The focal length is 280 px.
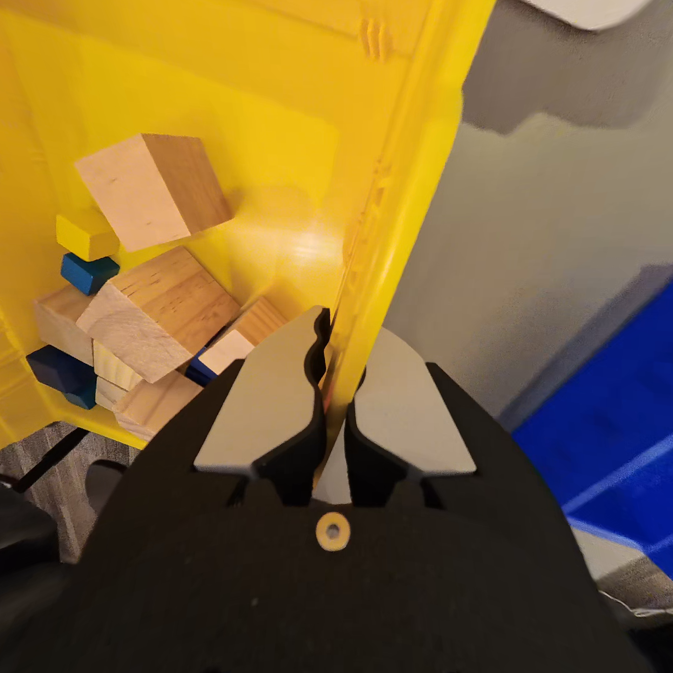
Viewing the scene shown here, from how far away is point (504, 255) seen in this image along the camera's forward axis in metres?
0.237

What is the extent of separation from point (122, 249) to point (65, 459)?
2304mm

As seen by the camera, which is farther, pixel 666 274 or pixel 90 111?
pixel 666 274

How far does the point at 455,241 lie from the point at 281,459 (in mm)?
230

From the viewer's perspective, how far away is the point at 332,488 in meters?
0.426

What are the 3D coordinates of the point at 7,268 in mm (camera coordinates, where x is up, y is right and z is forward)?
(39, -190, 163)

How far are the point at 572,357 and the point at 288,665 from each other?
33.5cm

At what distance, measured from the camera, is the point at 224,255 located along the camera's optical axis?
16.8 centimetres

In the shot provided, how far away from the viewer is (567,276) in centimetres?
23.9

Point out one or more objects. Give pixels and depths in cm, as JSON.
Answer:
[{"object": "yellow box", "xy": [255, 109], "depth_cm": 13.0}, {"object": "blue box", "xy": [600, 419], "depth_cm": 23.7}]

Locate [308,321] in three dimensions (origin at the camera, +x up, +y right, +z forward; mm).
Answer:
(6, -11, 114)

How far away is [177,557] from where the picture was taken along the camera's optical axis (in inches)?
1.81

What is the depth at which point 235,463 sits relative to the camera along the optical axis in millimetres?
64

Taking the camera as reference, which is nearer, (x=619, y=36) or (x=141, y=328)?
(x=141, y=328)

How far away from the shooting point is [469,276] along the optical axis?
9.80 inches

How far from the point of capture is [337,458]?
390 mm

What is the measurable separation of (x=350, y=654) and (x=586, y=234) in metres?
0.294

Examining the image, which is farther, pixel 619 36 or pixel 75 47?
pixel 619 36
